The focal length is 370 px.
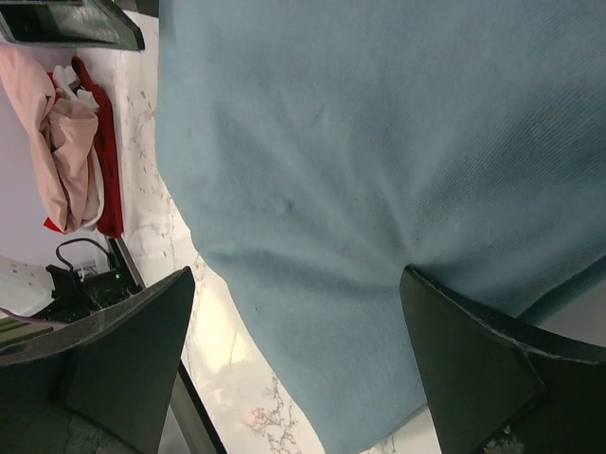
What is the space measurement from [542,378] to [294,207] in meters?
0.126

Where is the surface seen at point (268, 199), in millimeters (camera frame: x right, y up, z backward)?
(-17, 15, -187)

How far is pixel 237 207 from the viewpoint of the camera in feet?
0.677

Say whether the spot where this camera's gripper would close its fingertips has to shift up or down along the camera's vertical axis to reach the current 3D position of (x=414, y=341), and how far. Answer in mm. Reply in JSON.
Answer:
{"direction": "down", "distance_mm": 22}

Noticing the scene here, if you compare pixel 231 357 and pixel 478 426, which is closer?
pixel 478 426

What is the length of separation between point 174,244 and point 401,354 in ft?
1.048

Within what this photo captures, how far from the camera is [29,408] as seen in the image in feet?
0.200

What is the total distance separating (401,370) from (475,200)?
79 millimetres

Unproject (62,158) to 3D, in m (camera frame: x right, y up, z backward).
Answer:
(-0.323, 0.094, -0.497)

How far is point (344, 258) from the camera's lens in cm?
16.5

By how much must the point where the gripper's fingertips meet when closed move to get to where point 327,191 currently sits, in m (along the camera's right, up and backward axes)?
(0.013, 0.036, -0.010)

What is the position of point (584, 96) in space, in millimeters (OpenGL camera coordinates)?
(72, 33, -92)

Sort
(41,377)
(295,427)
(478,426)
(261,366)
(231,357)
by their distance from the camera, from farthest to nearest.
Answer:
(231,357) > (261,366) > (295,427) > (478,426) > (41,377)

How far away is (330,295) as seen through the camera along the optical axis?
0.572 feet

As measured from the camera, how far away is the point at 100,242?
747 millimetres

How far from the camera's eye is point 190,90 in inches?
8.59

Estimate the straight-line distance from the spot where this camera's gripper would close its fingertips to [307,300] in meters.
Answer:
0.038

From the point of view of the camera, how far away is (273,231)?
19.1 centimetres

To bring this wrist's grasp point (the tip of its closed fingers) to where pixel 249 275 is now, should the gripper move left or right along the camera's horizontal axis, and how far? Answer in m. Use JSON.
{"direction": "left", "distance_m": 0.028}

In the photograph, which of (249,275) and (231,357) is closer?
(249,275)

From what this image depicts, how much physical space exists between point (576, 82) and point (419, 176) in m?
0.048

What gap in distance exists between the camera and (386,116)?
13.0 cm

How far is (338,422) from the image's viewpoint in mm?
183

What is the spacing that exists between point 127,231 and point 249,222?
473 mm

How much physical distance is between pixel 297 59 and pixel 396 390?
144 mm

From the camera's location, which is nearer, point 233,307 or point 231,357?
point 233,307

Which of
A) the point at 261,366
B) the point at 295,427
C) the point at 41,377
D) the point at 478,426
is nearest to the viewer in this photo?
the point at 41,377
